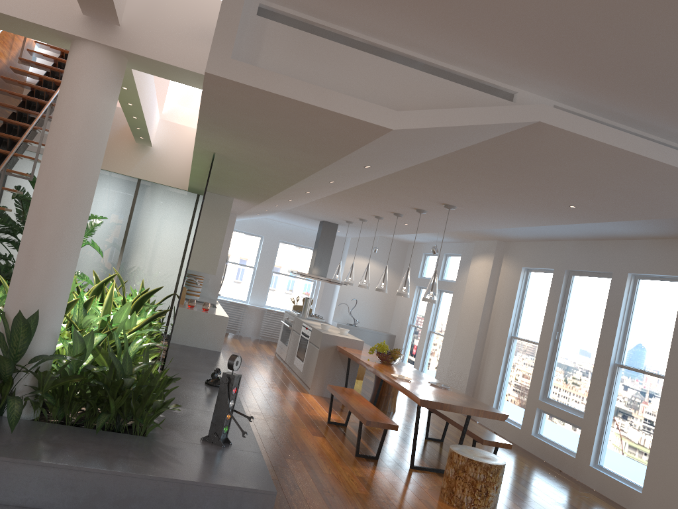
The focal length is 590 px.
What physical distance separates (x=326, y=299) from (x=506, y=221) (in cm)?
716

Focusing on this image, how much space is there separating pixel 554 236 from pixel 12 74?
6756 mm

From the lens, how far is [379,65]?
2841mm

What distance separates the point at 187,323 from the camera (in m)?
7.18

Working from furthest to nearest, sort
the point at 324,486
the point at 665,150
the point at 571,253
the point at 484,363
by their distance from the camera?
the point at 484,363 → the point at 571,253 → the point at 324,486 → the point at 665,150

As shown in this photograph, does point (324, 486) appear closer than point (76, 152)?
No

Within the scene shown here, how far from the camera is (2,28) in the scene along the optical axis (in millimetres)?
3563

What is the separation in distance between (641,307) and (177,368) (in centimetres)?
488

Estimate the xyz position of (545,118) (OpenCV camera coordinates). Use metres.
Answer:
(1.03, -0.68, 2.94)

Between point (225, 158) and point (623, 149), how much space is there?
2782mm

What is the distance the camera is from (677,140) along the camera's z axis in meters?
3.26

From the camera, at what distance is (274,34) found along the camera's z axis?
2.71 metres

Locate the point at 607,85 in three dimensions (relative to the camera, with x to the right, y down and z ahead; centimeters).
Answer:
(127, -80, 277)

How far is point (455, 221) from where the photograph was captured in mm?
6797

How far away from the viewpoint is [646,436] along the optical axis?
5.80 m

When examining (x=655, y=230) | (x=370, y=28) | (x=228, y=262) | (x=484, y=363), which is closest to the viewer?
(x=370, y=28)

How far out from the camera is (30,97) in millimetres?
5977

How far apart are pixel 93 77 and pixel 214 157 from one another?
3.67 feet

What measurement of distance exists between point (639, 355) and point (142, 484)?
5.26 meters

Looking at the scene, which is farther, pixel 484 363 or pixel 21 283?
pixel 484 363

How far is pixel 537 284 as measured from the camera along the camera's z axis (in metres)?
8.18

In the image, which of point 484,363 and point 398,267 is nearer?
point 484,363

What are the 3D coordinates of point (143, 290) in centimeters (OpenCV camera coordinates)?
(-211, 39, 634)
